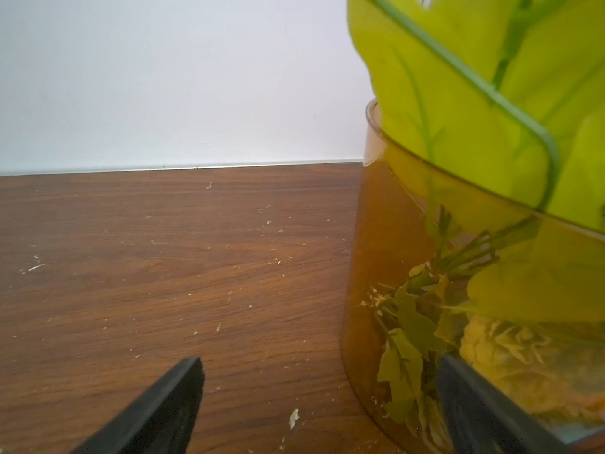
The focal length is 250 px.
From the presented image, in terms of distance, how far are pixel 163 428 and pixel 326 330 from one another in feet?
0.520

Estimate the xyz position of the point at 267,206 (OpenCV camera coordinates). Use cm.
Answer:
(-5.0, -2.8, 37.5)

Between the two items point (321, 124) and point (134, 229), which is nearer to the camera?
point (134, 229)

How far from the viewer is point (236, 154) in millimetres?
442

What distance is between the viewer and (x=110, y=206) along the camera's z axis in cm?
35.9

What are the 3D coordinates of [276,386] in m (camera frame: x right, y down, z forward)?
(-0.018, 0.106, 0.182)

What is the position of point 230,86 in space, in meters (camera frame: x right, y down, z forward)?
(-0.108, -0.199, 0.390)

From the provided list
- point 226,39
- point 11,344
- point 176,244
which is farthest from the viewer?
point 226,39

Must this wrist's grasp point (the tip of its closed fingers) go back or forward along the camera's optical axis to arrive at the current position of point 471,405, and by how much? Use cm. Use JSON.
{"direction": "back", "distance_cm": 1.9}

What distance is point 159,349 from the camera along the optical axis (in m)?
0.202

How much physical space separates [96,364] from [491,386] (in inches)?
9.64

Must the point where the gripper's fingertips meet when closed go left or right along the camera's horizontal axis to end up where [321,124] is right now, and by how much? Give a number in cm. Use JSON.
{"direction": "right", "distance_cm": 2.7}

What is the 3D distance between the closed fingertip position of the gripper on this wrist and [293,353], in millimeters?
116

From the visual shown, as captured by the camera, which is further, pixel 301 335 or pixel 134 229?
pixel 134 229

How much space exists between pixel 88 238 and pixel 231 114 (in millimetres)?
250

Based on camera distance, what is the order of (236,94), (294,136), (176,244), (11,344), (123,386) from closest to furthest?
(123,386) → (11,344) → (176,244) → (236,94) → (294,136)

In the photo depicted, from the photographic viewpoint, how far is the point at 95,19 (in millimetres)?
321

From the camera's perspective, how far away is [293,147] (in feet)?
1.513

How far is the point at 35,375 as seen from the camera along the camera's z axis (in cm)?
18.5

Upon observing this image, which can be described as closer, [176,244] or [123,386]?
[123,386]

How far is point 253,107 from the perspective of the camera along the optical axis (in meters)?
0.412

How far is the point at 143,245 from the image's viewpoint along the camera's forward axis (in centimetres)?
29.6

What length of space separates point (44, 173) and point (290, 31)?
44.0cm

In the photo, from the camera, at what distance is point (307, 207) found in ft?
1.242

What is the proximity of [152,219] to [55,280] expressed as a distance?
11.2 cm

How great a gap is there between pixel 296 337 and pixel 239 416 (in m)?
0.066

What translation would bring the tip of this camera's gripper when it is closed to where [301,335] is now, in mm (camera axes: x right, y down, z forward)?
(-8, 34, 120)
